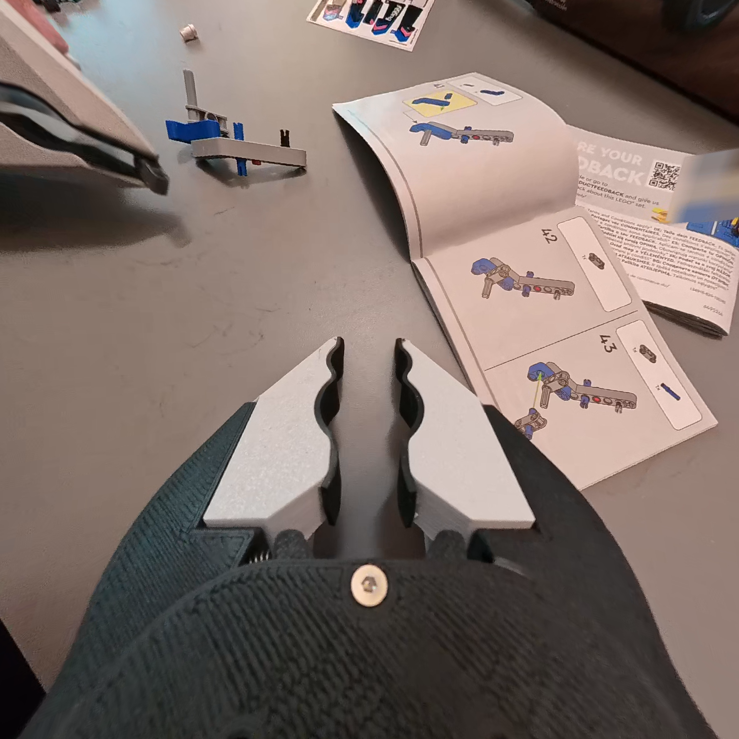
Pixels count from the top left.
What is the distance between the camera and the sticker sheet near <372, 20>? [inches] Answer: approx. 8.8 in
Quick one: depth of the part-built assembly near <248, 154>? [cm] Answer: approx. 16.8 cm
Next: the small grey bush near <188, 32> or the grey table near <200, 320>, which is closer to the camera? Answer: the grey table
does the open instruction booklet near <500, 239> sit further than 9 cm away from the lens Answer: yes
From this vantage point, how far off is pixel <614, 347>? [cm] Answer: approx. 15.7 cm
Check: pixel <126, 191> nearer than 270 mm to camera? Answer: yes
